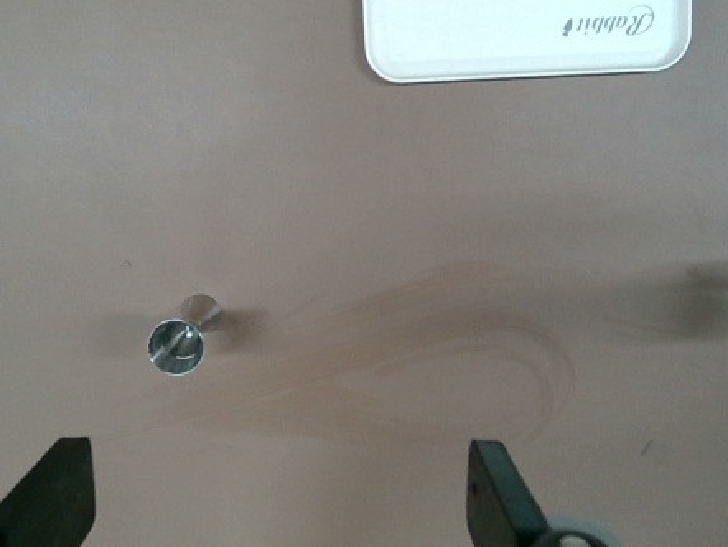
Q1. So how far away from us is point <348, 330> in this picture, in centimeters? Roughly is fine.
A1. Roughly 65 cm from the viewpoint.

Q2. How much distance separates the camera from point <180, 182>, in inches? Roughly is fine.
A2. About 24 in.

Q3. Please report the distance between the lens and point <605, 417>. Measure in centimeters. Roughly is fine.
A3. I'd estimate 69 cm.

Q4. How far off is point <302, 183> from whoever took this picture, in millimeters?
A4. About 618 mm.

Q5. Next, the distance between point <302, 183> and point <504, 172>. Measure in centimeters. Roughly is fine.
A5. Around 20 cm.

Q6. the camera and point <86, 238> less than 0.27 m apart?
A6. no

